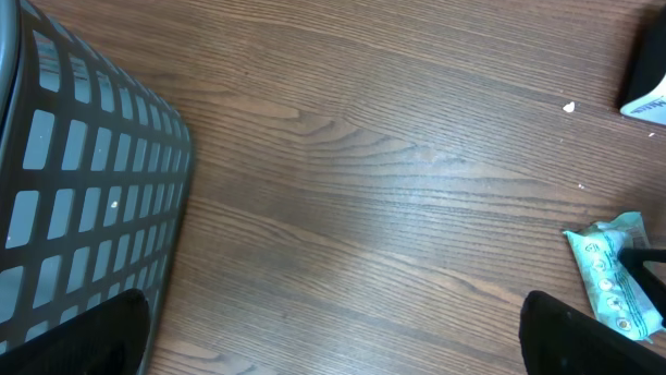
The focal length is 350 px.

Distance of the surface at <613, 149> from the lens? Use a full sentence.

The picture puts the surface at <613, 149> at a depth of 37.6 cm.

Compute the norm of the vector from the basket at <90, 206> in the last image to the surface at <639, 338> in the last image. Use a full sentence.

Between the basket at <90, 206> in the last image and the surface at <639, 338> in the last image, the distance is 49.3 cm.

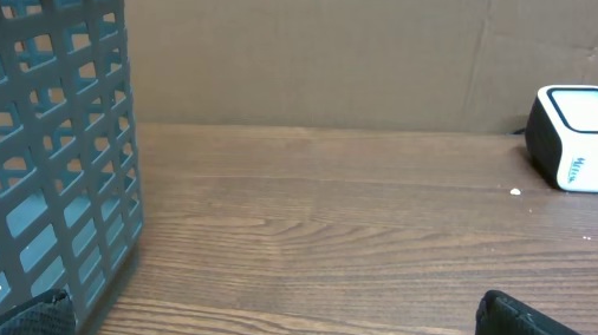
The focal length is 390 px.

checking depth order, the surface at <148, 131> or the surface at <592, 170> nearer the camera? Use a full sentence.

Of the surface at <148, 131> and the surface at <592, 170>, the lower depth value goes to the surface at <592, 170>.

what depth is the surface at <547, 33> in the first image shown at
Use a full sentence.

The surface at <547, 33> in the first image shown sits 37.7 cm from the camera.

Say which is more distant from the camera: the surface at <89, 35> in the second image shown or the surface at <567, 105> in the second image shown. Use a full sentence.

Comparing the surface at <89, 35> in the second image shown with the surface at <567, 105> in the second image shown, the object at greater depth is the surface at <567, 105> in the second image shown.

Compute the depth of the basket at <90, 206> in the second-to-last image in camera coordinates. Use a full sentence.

Along the camera's viewing axis, the basket at <90, 206> in the second-to-last image is 22.1 cm out.

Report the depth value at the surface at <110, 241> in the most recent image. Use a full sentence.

The camera is separated from the surface at <110, 241> in the most recent image by 26.4 cm.

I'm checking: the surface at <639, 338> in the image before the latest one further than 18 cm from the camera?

yes

